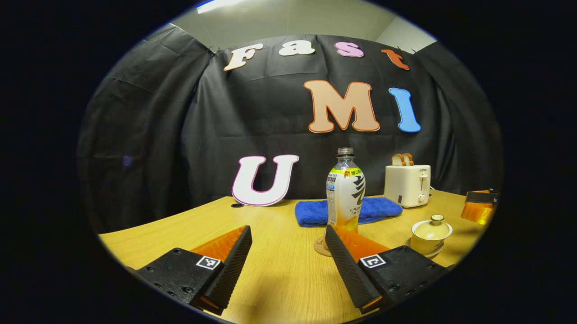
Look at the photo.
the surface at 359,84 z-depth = 56.9cm.
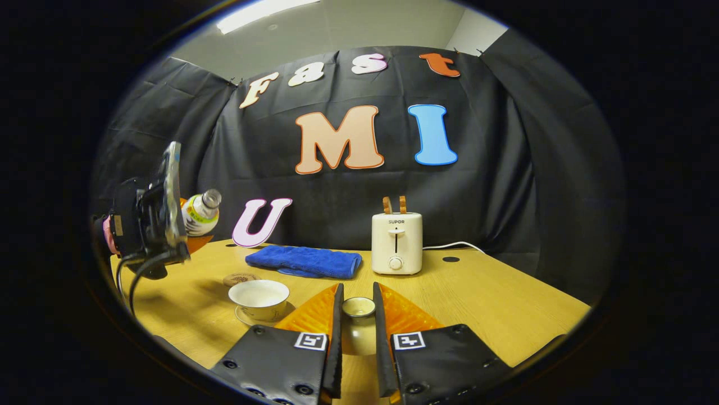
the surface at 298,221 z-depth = 79.3cm.
